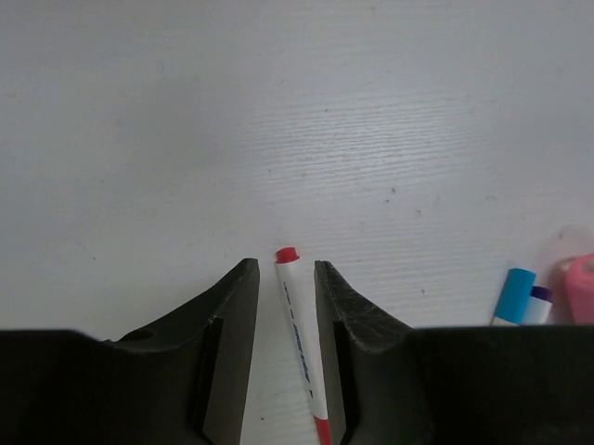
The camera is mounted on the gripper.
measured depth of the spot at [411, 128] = 20.1cm
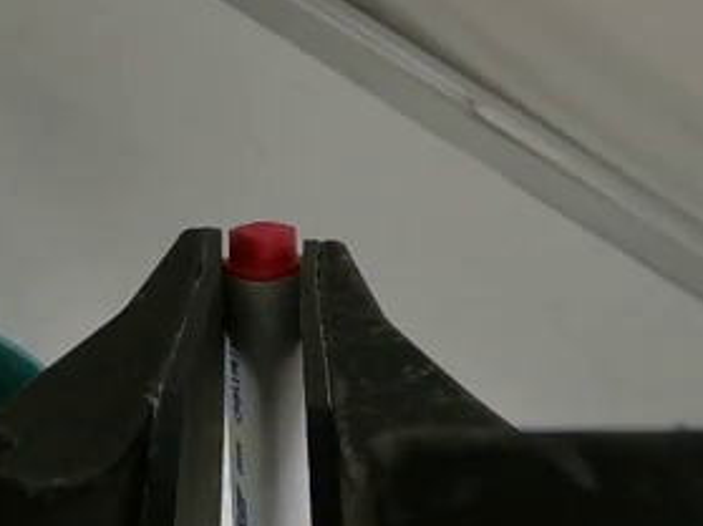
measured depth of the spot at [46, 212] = 40.9cm
